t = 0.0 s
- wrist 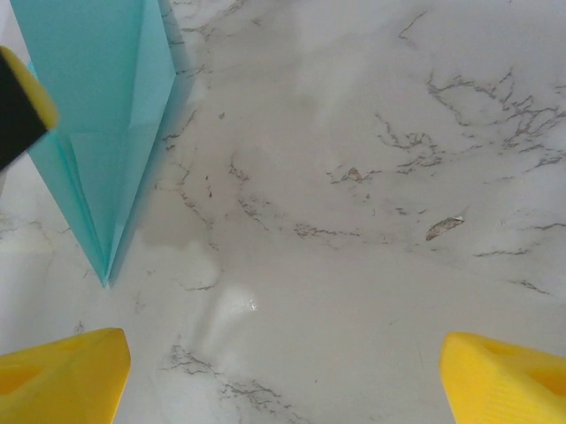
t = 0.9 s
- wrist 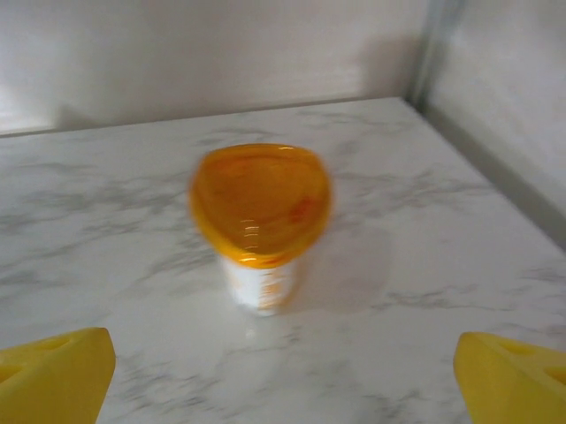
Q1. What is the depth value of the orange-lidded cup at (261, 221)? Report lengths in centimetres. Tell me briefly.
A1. Approximately 20.2 centimeters.

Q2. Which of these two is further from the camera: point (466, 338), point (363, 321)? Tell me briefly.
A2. Point (363, 321) is further.

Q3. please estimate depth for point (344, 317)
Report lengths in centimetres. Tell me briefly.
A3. Close to 27.6 centimeters.

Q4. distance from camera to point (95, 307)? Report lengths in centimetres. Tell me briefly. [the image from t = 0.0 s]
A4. Somewhere near 21.8 centimeters.

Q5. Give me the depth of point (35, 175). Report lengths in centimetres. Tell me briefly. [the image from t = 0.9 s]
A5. Maybe 39.4 centimeters.

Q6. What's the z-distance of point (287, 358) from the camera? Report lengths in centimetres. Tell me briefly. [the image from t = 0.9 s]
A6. Close to 25.1 centimeters.

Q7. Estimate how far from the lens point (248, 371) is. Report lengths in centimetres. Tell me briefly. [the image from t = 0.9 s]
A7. 24.4 centimeters or so.

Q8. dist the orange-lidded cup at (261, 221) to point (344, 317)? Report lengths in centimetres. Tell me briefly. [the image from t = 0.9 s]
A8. Around 12.3 centimeters, point to point.

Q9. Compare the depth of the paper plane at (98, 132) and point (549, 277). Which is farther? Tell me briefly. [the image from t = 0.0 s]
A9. I think the paper plane at (98, 132).

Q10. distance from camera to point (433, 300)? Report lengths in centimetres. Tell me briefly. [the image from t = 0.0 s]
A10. Maybe 13.2 centimeters.

